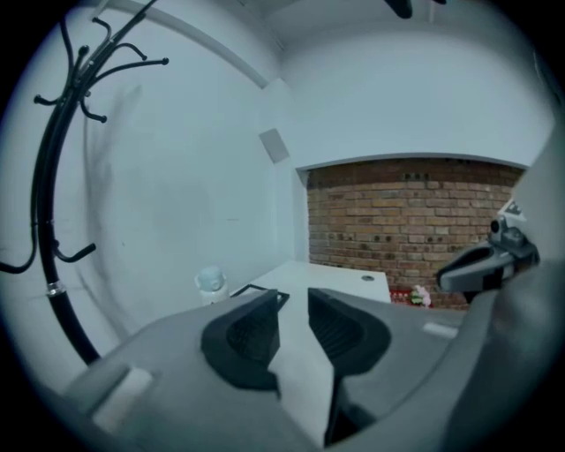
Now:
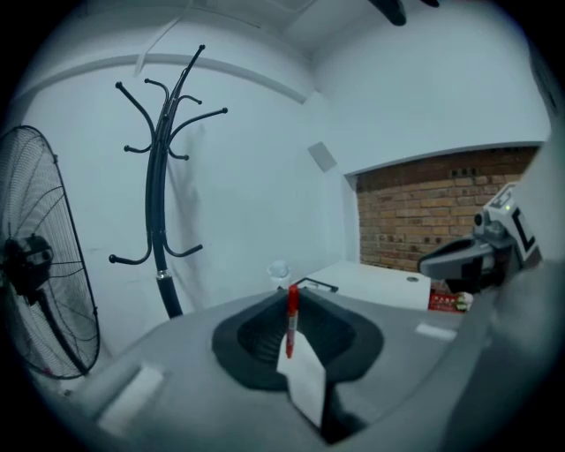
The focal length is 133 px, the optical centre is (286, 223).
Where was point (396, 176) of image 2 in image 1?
[349, 175]
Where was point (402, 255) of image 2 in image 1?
[352, 253]
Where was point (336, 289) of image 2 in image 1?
[287, 296]
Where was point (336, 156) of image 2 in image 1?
[290, 147]
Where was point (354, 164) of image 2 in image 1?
[307, 159]
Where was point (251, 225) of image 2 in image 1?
[178, 218]
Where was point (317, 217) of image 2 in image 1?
[263, 213]
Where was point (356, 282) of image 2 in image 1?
[308, 285]
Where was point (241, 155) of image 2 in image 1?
[176, 128]
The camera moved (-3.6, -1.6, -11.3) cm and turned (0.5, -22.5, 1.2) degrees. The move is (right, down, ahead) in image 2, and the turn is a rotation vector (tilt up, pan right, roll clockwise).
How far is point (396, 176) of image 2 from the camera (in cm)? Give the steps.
Match in image 1: (349, 175)
Lens distortion: too large to triangulate
Depth ≈ 72.1 cm
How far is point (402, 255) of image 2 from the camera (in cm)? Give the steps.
Match in image 1: (352, 253)
Lens distortion: too large to triangulate
Depth ≈ 72.6 cm
